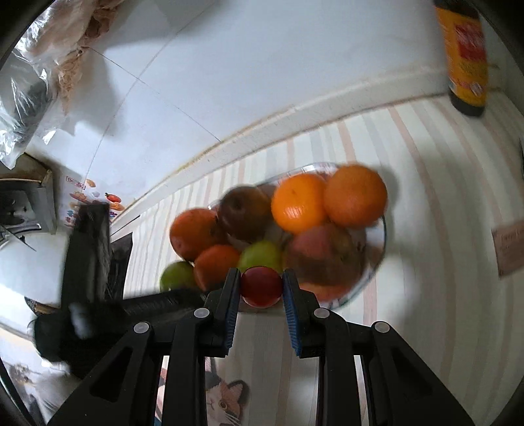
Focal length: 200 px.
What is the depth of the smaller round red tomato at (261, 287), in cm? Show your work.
Actual size ≈ 2.4 cm
Opposite edges: (261, 266), (261, 308)
Size in pixels = 308 − 266 = 42 px
Depth = focal length × actual size / size in pixels = 200 × 2.4 / 42 = 11.4 cm
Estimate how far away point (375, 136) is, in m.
0.21
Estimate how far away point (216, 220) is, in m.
0.24
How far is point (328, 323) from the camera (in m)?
0.07
